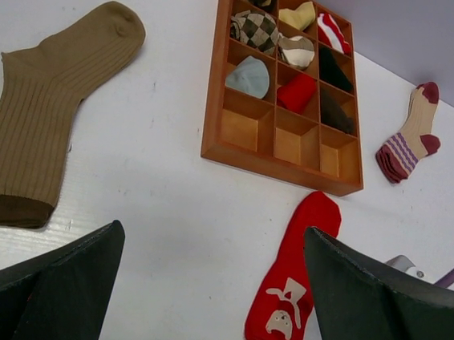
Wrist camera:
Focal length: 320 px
<question>Should the red fabric at (293,95) go down or up in the frame in order to reach the red sock at (282,306)?</question>
<answer>down</answer>
<question>From the camera's view, does the red fabric at (293,95) sit to the right or to the left of the brown sock at (50,76)?</question>
<answer>right</answer>
<question>Keeping the red sock at (282,306) where it is, which way must the brown sock at (50,76) be moved to reach it, right or left?</question>
<answer>right</answer>
